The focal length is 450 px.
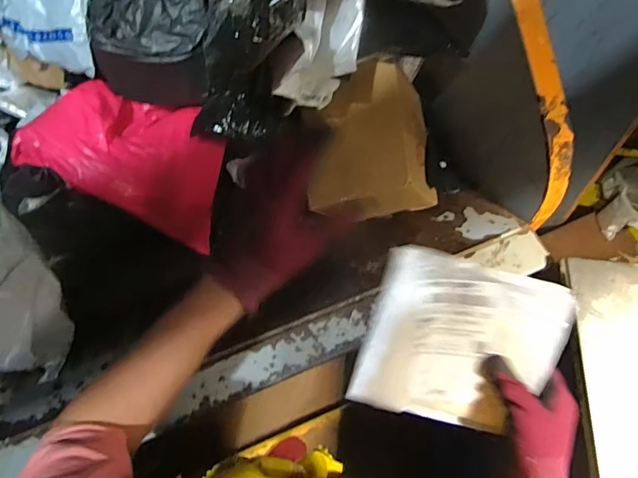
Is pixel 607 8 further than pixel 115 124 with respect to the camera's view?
Yes

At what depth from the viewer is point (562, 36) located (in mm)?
1305

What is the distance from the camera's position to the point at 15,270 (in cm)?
56.9

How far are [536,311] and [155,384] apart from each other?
0.353m

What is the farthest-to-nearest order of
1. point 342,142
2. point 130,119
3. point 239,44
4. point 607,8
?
point 607,8 > point 342,142 > point 130,119 > point 239,44

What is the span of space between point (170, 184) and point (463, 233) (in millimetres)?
436

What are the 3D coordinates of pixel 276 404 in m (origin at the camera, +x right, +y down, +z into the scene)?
(-0.126, 0.486, 1.321)

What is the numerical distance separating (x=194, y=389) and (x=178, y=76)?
400 mm

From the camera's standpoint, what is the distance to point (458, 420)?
0.465 metres

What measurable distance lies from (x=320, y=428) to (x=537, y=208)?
94.6 cm

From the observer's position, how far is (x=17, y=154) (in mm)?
513

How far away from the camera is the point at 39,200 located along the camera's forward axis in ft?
1.944

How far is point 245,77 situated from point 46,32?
23.5cm

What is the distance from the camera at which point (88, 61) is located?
0.526m

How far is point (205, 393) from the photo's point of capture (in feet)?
1.906

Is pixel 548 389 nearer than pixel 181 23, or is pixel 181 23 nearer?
pixel 548 389

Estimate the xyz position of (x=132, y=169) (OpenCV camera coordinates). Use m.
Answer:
(-0.226, -0.084, 0.539)

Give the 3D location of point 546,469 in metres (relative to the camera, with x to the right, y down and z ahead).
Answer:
(0.199, 0.203, 0.400)

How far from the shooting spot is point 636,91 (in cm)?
120.3

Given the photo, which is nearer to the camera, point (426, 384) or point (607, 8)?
point (426, 384)

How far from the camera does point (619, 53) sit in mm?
1199

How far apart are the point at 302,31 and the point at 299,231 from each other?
0.789 feet

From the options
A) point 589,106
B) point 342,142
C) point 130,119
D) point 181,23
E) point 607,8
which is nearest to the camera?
point 181,23
